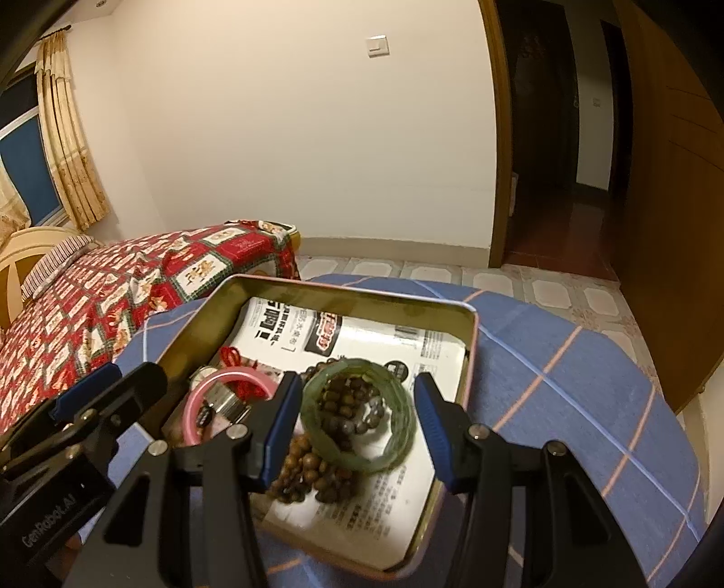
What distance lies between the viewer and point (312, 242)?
1522 millimetres

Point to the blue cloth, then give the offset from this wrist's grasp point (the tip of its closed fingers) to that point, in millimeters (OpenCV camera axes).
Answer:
[565, 385], offset (140, 14, 11)

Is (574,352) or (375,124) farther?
(375,124)

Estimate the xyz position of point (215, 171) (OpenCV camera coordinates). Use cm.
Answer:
(-83.4, -82.9, 136.8)

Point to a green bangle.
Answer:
(360, 421)

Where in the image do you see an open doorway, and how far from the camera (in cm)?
(556, 149), 171.6 cm

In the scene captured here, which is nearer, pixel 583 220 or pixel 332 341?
pixel 332 341

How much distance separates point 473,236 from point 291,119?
102.2 cm

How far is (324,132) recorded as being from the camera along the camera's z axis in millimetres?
1064

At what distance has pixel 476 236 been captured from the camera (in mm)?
1182

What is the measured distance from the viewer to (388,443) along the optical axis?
0.138m

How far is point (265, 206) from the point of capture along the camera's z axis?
1452 mm

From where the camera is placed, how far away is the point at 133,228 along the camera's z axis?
162.7 centimetres

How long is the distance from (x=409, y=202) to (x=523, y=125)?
1.785 m

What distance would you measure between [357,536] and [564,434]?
133mm

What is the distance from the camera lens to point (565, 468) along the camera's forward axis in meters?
0.051

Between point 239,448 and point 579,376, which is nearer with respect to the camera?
point 239,448

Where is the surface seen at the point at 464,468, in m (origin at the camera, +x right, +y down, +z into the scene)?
(0.031, 0.045, 0.065)

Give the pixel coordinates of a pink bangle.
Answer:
(226,398)

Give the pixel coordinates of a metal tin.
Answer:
[470, 344]

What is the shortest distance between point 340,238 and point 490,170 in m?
0.842

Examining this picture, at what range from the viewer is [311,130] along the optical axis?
1.071 metres
